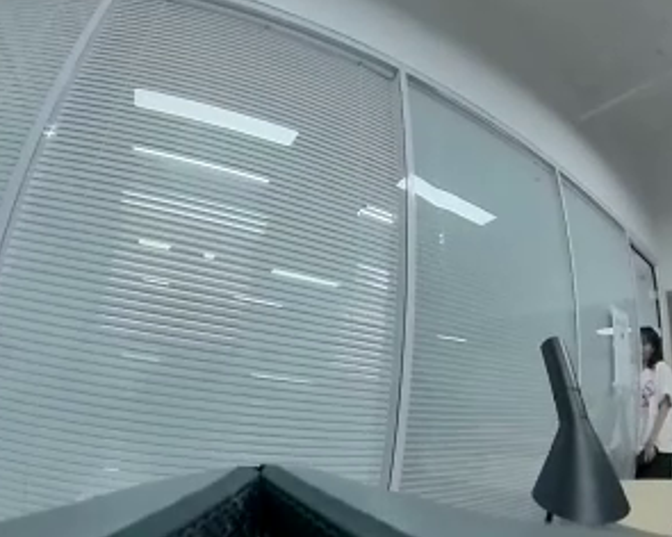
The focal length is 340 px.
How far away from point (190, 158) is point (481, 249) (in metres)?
1.000

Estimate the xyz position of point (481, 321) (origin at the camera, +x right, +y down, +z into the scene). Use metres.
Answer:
(0.490, 0.170, 1.137)

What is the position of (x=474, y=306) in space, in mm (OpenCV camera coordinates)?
(462, 118, 1136)

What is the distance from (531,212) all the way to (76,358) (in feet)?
5.694

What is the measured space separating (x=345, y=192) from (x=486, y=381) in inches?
29.63

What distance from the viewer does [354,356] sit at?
0.879m

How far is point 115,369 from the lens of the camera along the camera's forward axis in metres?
0.600

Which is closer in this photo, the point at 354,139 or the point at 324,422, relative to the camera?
the point at 324,422

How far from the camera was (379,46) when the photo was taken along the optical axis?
4.230 ft

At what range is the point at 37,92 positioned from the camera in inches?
25.12

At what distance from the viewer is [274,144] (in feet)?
3.039

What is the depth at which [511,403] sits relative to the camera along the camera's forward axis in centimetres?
113.3

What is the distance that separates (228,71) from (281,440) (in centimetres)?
103.1

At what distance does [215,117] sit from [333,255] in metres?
0.498

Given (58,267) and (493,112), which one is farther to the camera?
(493,112)

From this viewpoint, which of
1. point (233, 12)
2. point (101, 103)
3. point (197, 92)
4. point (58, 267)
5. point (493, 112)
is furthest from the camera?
point (493, 112)

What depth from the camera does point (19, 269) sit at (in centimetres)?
54.4

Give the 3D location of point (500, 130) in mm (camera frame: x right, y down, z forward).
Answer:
(764, -631, 1534)

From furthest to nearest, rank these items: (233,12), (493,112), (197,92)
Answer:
(493,112)
(233,12)
(197,92)

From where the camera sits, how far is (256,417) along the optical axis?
721 millimetres

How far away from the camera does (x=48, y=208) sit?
1.983ft

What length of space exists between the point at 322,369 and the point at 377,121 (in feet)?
2.714
